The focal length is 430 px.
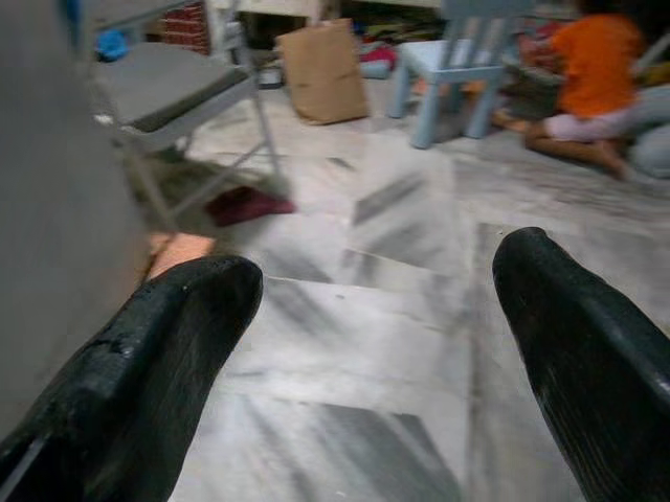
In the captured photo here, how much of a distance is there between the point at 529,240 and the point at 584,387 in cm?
3.5

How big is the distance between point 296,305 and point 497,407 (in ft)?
1.57

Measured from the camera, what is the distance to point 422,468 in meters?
0.78

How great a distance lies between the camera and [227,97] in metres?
0.97

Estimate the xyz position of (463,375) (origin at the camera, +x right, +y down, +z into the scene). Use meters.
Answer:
(0.272, 0.273, 0.895)

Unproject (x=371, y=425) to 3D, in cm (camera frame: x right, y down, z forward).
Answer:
(7.1, 34.6, 82.4)

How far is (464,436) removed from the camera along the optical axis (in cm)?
81.5

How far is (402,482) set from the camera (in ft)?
2.49

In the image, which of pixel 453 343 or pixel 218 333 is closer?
pixel 218 333

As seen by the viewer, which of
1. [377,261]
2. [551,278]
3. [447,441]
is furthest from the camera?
[377,261]

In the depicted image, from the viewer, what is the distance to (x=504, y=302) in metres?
0.10

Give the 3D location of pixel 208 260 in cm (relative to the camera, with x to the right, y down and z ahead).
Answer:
(-2.6, 0.3, 8.7)

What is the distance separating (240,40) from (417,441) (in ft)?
3.22

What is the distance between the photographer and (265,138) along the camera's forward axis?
1.17 meters

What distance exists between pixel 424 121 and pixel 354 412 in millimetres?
1002

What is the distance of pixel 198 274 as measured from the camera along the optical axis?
0.08 m

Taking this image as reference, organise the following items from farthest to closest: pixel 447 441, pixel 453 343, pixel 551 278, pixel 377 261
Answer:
pixel 377 261, pixel 453 343, pixel 447 441, pixel 551 278

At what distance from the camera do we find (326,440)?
0.80 meters

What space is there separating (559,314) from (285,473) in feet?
2.63

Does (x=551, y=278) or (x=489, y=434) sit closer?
(x=551, y=278)

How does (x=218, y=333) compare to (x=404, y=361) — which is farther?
(x=404, y=361)

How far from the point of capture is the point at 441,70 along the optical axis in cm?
135.3
